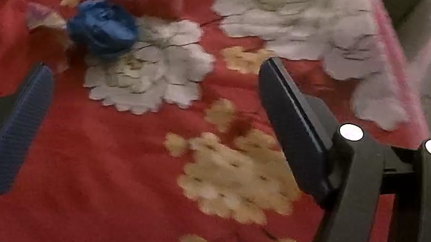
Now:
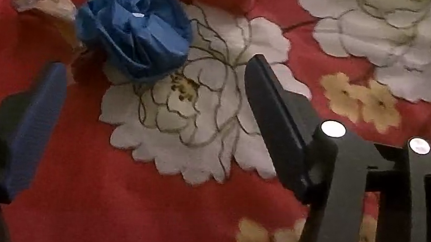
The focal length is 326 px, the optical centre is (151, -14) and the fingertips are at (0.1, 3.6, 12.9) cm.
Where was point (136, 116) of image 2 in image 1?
[104, 81]
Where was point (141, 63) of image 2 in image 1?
[104, 44]
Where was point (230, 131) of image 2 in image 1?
[161, 83]
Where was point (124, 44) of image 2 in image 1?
[94, 36]
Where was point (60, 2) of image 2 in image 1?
[57, 19]
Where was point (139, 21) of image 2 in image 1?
[103, 23]
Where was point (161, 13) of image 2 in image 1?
[119, 21]
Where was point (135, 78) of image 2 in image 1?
[102, 56]
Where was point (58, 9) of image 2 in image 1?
[55, 24]
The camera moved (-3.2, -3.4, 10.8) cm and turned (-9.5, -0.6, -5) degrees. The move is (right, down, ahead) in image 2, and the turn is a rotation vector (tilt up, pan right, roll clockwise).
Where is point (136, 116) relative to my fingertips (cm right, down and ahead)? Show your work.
In image 1: (104, 81)
Lens distortion: small
With the camera's turn undone = (104, 81) rotated by (9.5, 0.6, 5) degrees = (103, 20)
Disparity in y = 20 - 116 = -96 px
Pixels from centre = 20 - (-14) = 34 px
Depth = (focal length × move down - pixels from centre × move ahead) / disparity = (326 × (-3.4) - 34 × 10.8) / (-96) = (-1108.4 - 367.2) / (-96) = -1475.6 / (-96) = 15.4 cm
Right of the camera ≈ -0.7 cm
Down from the camera ≈ 6.5 cm
From the fingertips = (right, down, depth) - fingertips = (-0.7, 6.5, 15.4) - (0.1, 3.6, 12.9) = (-0.8, 2.9, 2.5) cm
Would the fingertips close on that exact spot? no
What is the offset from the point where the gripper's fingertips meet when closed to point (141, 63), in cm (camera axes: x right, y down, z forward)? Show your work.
In image 1: (104, 44)
Lens distortion: small
With the camera's turn undone = (104, 44) rotated by (9.5, 0.6, 5) degrees = (106, -15)
Disparity in y = -15 - 63 = -78 px
Pixels from centre = -15 - (-14) = -1 px
Depth = (focal length × move down - pixels from centre × move ahead) / disparity = (326 × (-3.4) - (-1) × 10.8) / (-78) = (-1108.4 - (-10.8)) / (-78) = -1097.6 / (-78) = 14.1 cm
Right of the camera = (x - centre x) × depth / focal length = (141 - 151) × 14.1 / 326 = -0.4 cm
Down from the camera = (y - centre y) × depth / focal length = (63 - (-14)) × 14.1 / 326 = 3.3 cm
From the fingertips = (right, down, depth) - fingertips = (-0.4, 3.3, 14.1) - (0.1, 3.6, 12.9) = (-0.5, -0.3, 1.2) cm
Would the fingertips close on that exact spot? maybe
